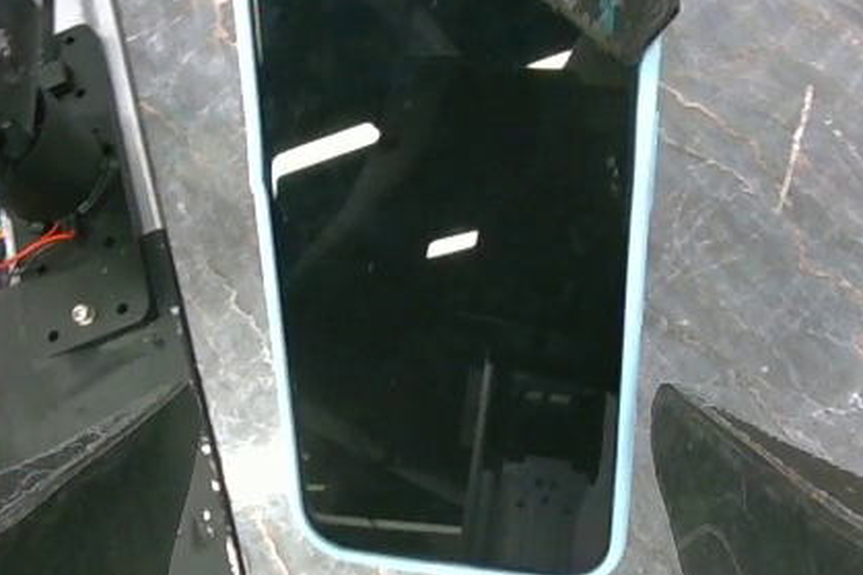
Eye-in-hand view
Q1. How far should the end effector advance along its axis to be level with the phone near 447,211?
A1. roughly 28 millimeters

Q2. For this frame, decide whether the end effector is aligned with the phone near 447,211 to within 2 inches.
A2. yes

